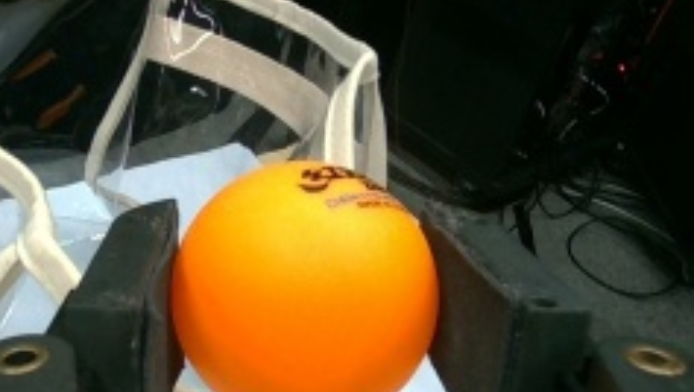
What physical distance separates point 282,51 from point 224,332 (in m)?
0.262

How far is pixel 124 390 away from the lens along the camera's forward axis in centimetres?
6.9

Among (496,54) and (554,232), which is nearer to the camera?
(496,54)

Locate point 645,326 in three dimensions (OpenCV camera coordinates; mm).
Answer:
(640, 286, 1488)

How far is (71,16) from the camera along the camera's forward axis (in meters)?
0.312

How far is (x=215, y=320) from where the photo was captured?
0.276ft

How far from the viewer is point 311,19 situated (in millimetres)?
298

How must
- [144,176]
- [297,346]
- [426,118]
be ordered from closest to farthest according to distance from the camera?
[297,346]
[144,176]
[426,118]

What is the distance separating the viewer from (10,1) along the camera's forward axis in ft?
0.921

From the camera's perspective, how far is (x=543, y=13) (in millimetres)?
1452

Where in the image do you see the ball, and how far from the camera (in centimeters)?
(303,296), 8.2 centimeters

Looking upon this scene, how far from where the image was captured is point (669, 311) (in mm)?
1548

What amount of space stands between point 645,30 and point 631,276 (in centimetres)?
65.5

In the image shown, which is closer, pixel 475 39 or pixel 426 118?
pixel 475 39

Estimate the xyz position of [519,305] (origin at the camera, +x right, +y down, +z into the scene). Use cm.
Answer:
(1.9, 1.2, 7.5)

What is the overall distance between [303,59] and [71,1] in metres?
0.121

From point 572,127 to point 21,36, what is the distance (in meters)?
1.795

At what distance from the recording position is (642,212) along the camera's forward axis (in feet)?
6.044
